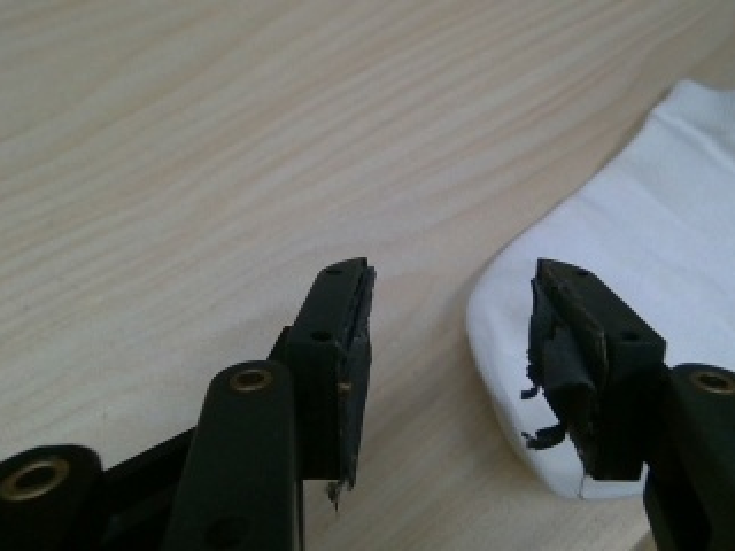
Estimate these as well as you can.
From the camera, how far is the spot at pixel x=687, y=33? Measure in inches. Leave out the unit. 8.2
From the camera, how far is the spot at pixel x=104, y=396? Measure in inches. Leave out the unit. 5.4
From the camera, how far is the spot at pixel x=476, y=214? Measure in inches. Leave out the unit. 6.5
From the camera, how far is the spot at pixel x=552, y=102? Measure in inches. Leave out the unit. 7.4
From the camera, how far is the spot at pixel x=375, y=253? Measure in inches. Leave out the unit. 6.2
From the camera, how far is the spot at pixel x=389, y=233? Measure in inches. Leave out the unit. 6.3
